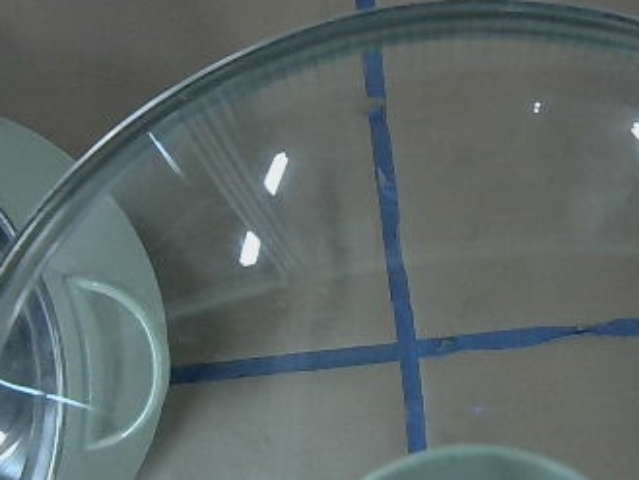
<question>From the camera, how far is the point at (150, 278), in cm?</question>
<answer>41.8 centimetres</answer>
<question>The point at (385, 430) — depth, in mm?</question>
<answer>472 millimetres</answer>
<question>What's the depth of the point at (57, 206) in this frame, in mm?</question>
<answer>214 millimetres</answer>
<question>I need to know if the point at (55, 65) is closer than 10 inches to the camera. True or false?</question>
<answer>False</answer>
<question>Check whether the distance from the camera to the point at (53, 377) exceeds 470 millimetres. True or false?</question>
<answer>False</answer>
